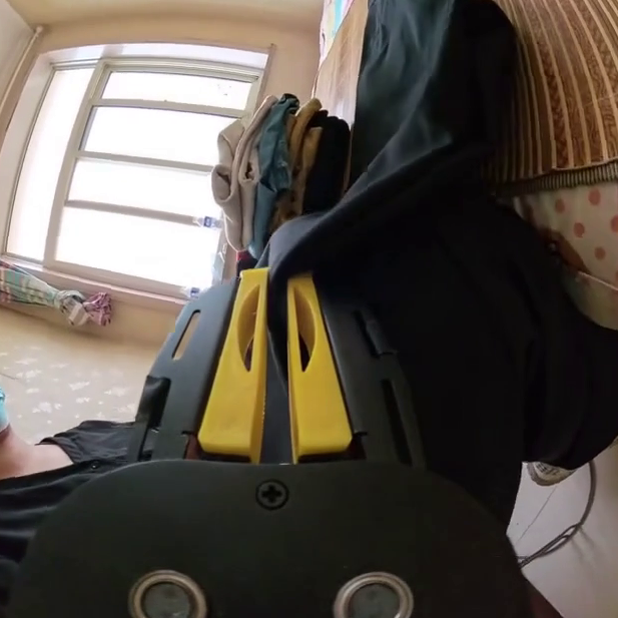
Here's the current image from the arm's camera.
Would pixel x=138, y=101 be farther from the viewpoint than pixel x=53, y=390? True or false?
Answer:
true
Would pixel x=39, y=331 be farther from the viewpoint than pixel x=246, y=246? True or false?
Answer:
true
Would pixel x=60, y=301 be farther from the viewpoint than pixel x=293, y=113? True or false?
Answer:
true
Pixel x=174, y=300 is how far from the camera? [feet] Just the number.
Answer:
5.2
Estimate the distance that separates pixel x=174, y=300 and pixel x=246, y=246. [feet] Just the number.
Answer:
3.7
